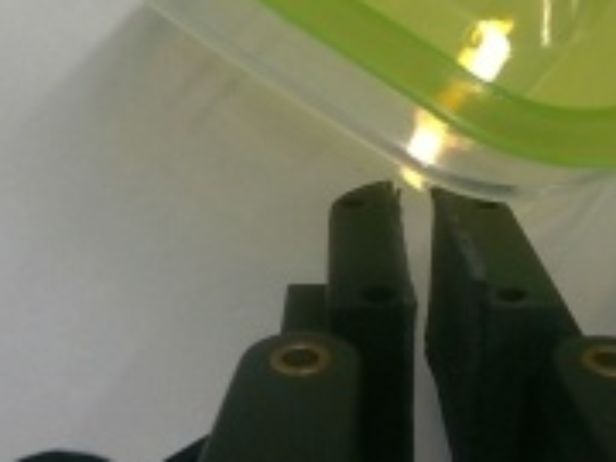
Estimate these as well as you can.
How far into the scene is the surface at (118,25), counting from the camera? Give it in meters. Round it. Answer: 0.15 meters.
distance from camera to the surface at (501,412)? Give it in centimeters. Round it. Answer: 8 centimeters.
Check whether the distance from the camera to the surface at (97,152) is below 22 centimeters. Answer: Yes.
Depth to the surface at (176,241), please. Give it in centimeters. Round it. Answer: 13 centimeters.
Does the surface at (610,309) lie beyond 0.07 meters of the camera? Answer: Yes.
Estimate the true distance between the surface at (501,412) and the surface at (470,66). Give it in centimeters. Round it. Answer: 8 centimeters.
